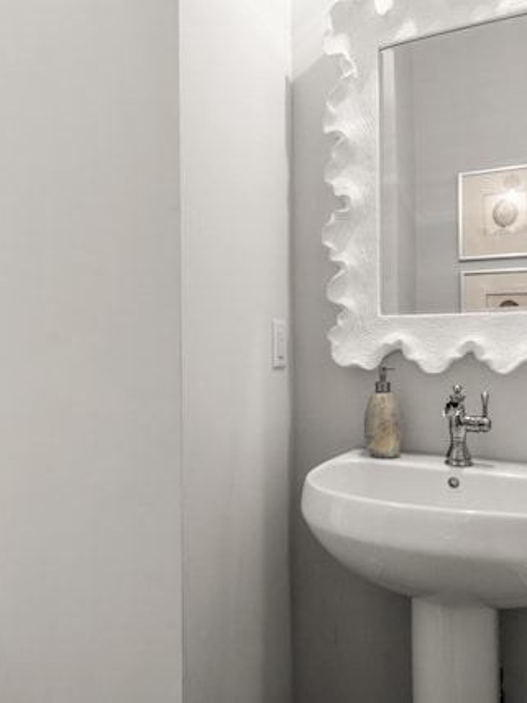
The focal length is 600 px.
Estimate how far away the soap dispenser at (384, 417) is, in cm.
140.3
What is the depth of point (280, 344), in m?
1.55
